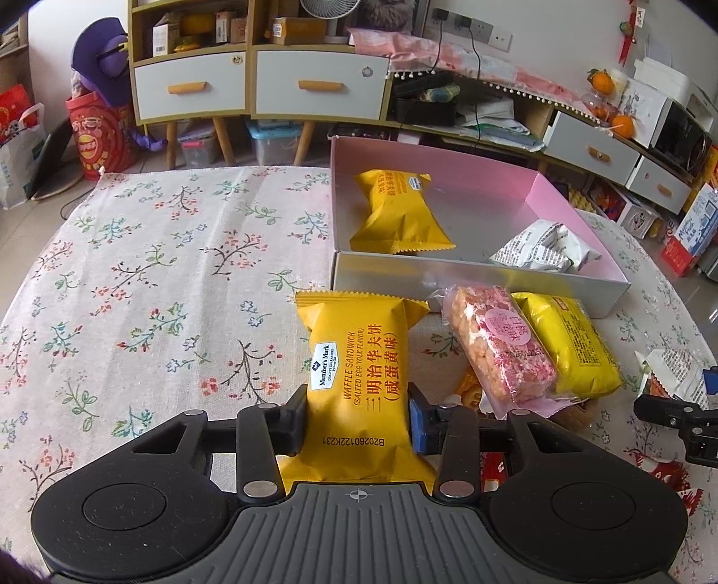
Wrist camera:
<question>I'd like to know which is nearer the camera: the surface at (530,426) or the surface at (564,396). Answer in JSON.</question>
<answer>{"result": "surface at (530,426)"}</answer>
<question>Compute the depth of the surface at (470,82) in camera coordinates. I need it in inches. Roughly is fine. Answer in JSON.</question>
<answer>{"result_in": 32}</answer>
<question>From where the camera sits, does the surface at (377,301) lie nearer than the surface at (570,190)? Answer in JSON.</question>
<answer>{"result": true}</answer>
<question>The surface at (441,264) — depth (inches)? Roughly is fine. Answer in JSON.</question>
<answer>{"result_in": 8}</answer>
